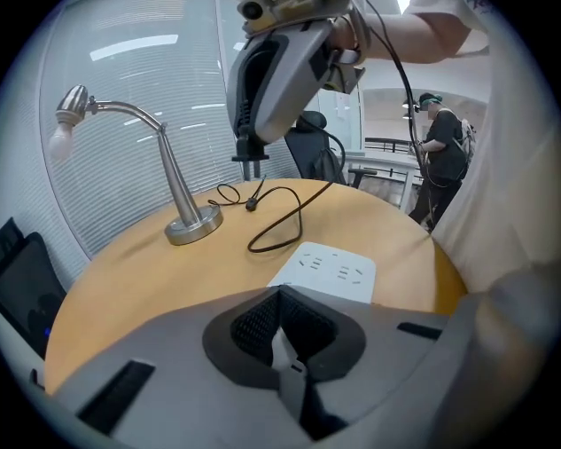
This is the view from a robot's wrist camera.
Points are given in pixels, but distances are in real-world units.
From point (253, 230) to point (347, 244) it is 16.7 cm.
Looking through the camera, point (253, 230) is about 25.2 cm away.
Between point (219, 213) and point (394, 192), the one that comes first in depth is point (219, 213).
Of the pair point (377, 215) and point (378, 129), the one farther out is point (378, 129).
